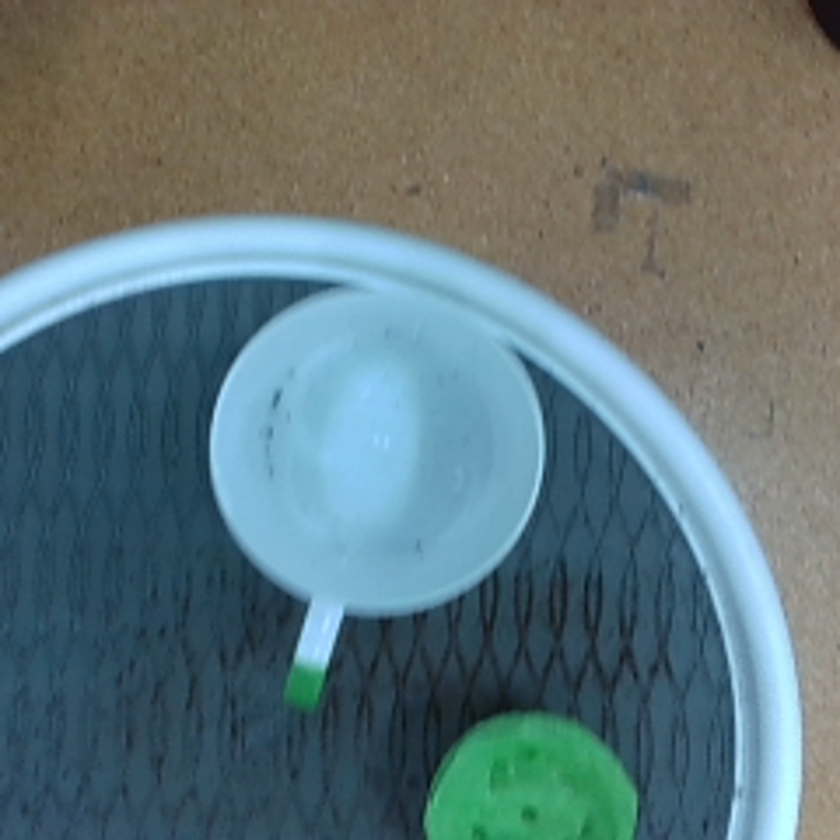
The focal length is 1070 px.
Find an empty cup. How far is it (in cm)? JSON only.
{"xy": [379, 449], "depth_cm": 30.1}
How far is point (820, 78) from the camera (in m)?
0.499
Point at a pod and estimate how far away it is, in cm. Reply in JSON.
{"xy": [537, 782], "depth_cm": 27.4}
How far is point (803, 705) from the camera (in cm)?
48.0
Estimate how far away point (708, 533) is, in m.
0.306
